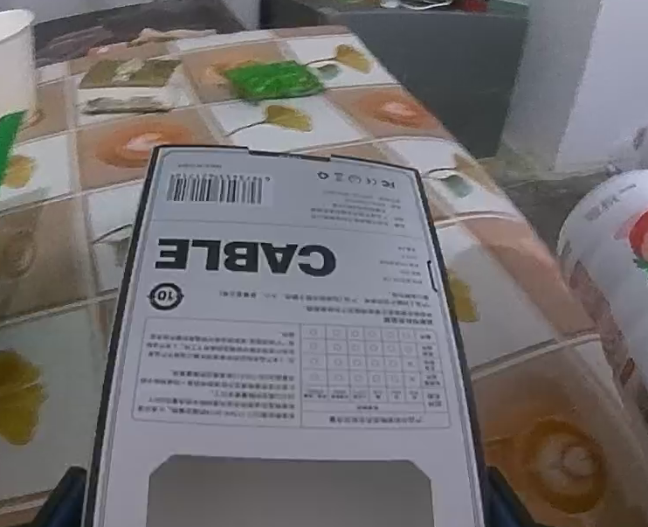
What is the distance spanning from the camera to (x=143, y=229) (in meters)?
0.126

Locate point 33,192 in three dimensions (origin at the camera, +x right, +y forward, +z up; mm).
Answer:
(-176, 296, 49)

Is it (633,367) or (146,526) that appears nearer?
(146,526)

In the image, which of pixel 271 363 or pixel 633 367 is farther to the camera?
pixel 633 367

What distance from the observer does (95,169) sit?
1.043ft

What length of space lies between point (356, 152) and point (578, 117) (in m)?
1.160

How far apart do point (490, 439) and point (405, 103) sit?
306mm

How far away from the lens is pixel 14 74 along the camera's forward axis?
1.113ft

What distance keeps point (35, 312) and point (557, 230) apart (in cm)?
114.3

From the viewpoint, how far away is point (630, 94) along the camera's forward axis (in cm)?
128.6

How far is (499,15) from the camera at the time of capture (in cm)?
107.8

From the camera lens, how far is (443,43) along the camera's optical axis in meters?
1.059

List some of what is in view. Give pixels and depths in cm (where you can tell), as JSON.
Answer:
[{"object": "small green packet", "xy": [272, 81], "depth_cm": 39.3}, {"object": "grey cabinet", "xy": [407, 39], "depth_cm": 101.3}, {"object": "tiled table", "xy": [538, 380], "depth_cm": 21.4}, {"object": "grey cable box", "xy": [285, 406]}]

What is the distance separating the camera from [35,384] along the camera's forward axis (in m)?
0.193

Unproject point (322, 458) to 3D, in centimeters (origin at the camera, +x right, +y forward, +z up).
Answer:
(0.0, 9.6, -3.6)

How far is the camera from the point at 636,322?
145mm

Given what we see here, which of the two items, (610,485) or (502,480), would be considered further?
(610,485)

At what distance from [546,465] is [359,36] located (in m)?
0.926
